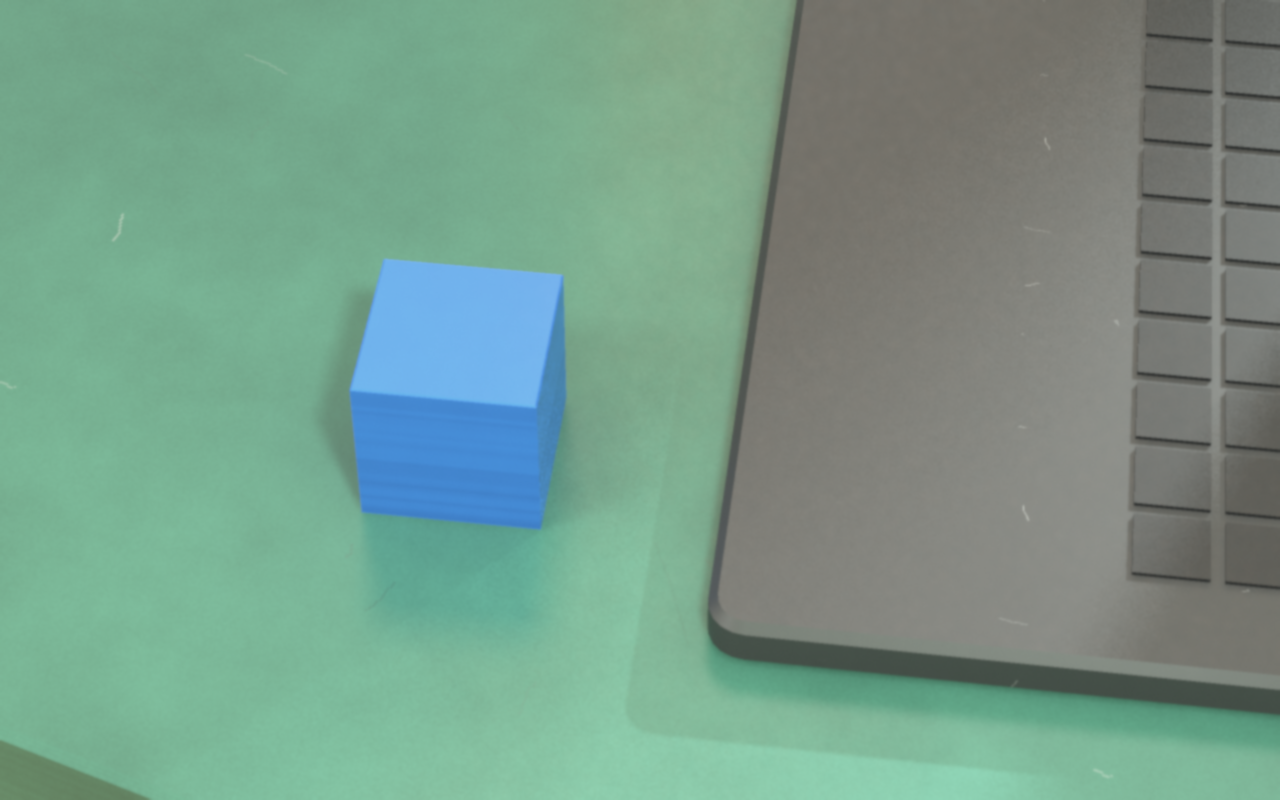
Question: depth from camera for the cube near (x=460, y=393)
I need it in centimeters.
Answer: 62.9 centimeters

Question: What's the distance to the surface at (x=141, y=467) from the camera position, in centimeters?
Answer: 66.7 centimeters

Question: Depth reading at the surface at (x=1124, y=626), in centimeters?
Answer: 62.2 centimeters

